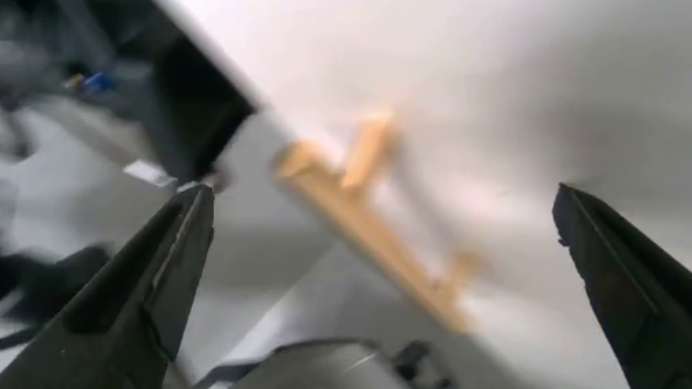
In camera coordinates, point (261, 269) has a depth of 874 millimetres.
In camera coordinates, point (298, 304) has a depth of 946 millimetres.
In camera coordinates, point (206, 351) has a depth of 912 millimetres.
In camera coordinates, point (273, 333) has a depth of 964 millimetres.
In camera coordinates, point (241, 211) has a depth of 780 millimetres.
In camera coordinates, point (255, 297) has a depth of 907 millimetres.
